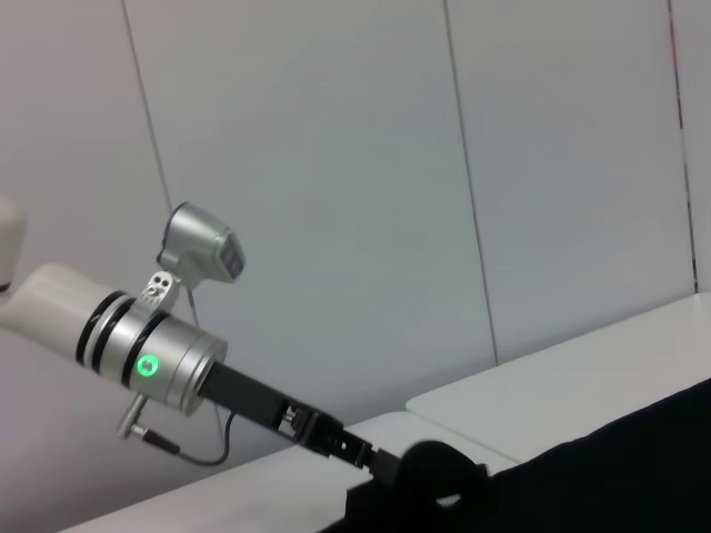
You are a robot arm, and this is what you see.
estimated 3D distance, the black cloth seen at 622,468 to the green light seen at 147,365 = 41.3 centimeters
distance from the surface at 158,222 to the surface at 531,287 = 52.3 centimeters
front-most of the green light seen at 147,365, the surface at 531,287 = the green light seen at 147,365
